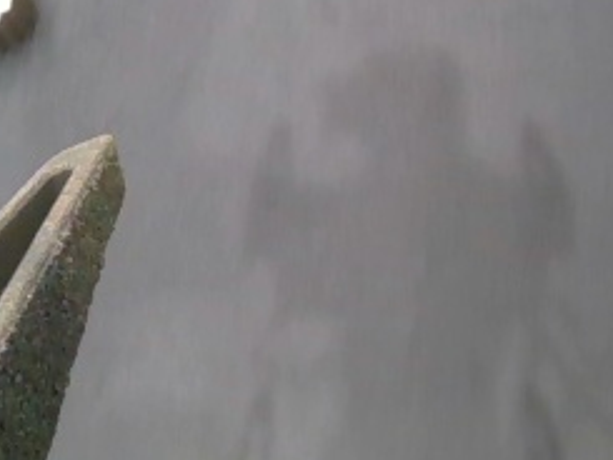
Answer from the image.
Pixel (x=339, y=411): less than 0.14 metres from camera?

No

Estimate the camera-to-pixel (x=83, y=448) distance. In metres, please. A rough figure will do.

0.32

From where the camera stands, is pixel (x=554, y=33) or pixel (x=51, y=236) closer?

pixel (x=51, y=236)

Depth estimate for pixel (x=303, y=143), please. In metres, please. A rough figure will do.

0.34

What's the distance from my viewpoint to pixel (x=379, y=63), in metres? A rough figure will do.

0.35

